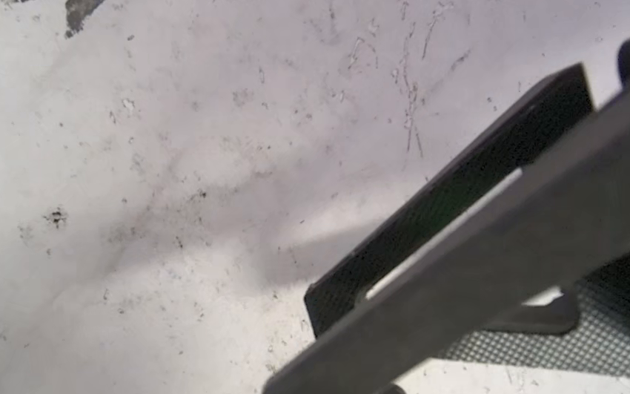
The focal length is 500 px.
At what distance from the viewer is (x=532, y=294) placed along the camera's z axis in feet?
0.218

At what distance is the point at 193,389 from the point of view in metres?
0.147

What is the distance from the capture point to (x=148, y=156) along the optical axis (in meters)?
0.163

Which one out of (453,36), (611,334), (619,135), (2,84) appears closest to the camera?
(619,135)

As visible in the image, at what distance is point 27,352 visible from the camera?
132mm

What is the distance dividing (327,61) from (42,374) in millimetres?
141

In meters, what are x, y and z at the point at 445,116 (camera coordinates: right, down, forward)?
(0.045, -0.026, 0.210)

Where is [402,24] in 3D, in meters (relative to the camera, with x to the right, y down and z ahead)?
(0.029, -0.059, 0.214)

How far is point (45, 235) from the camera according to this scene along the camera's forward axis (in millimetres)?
143

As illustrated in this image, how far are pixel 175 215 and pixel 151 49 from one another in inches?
2.16

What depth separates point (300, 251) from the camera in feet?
0.569

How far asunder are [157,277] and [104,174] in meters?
0.036

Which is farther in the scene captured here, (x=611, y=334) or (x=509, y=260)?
(x=611, y=334)

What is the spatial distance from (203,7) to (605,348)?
0.154 m

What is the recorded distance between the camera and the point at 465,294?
6.9 cm

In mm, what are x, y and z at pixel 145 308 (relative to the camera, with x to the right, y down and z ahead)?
(-54, 33, 149)

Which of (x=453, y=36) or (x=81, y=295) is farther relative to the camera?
(x=453, y=36)

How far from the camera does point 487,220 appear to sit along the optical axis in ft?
0.226

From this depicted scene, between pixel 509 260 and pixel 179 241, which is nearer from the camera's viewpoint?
pixel 509 260

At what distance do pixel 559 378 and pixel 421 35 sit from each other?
0.130 meters

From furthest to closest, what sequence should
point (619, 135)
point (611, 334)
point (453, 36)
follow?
point (453, 36) > point (611, 334) > point (619, 135)

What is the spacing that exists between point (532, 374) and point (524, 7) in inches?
5.35

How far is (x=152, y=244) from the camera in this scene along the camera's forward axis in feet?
0.509
